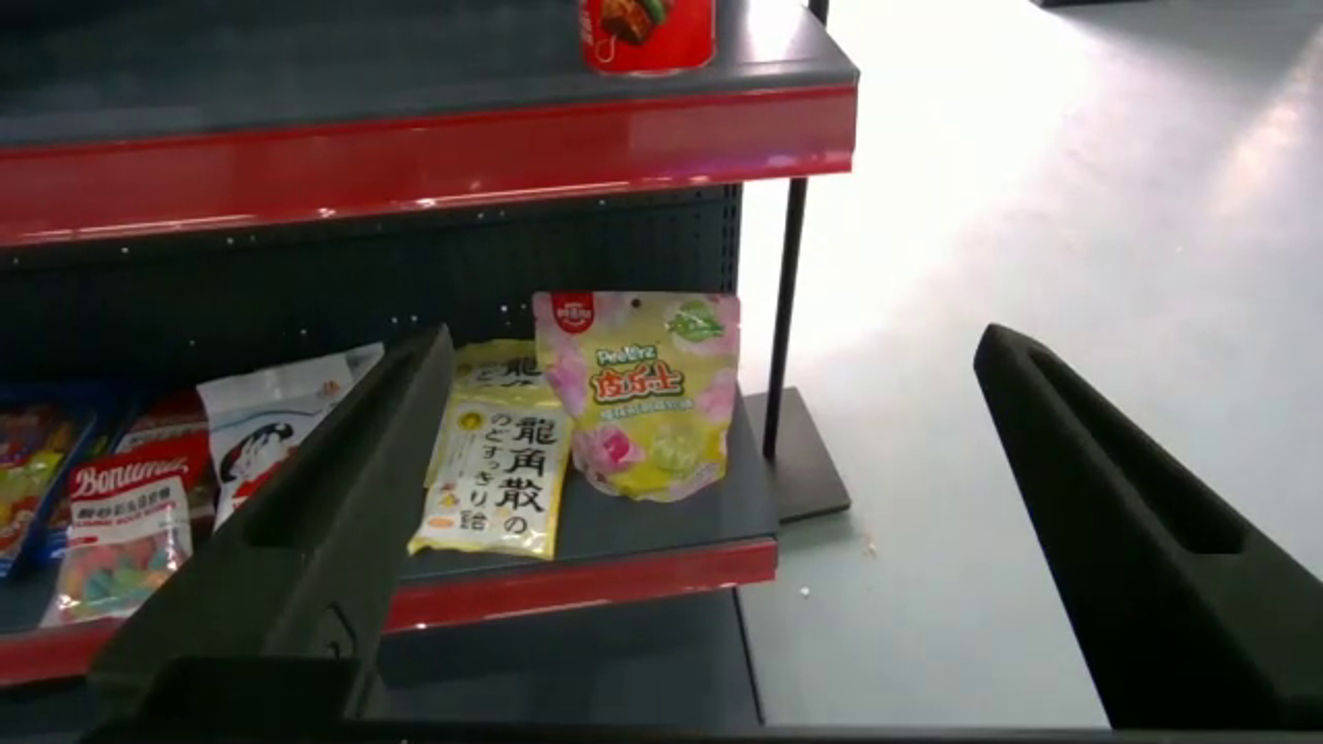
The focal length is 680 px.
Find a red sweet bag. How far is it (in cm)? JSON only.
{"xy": [131, 544], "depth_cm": 61.3}
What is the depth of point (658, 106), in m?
0.303
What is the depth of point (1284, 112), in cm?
214.7
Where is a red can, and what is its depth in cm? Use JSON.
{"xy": [650, 38], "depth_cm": 30.2}
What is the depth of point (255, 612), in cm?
6.8
